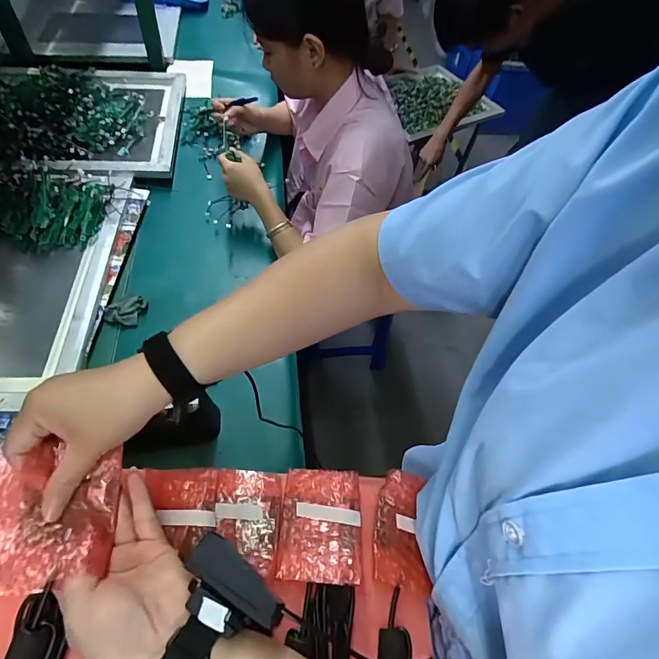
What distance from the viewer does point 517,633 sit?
0.675 ft

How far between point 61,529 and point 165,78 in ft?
3.517

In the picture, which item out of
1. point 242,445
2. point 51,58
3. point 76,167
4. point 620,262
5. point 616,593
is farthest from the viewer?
point 51,58

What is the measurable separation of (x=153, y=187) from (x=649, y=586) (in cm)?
92.8

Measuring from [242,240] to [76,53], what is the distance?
722 millimetres

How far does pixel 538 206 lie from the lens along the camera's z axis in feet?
0.765

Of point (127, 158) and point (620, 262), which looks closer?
point (620, 262)

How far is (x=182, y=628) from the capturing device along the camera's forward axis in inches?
10.38

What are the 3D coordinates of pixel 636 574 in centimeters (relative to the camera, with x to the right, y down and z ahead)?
(11.8, 9.4, 17.0)

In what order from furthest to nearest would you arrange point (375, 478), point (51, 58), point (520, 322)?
point (51, 58), point (375, 478), point (520, 322)

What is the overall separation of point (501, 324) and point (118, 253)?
700mm

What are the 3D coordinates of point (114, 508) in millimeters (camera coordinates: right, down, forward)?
(-167, 138, 310)

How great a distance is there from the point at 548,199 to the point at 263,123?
0.840 m

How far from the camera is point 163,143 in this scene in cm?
85.7

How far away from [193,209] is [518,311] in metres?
0.755

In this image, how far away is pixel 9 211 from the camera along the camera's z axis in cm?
71.5

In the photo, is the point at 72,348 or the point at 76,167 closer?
the point at 72,348

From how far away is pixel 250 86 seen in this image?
1.105 meters

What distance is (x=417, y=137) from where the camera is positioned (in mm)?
1555

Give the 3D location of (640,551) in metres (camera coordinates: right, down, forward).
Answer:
(0.121, 0.086, 0.172)

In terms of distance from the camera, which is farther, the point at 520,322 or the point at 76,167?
the point at 76,167

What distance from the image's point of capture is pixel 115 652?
0.247m

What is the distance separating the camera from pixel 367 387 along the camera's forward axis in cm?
136.0
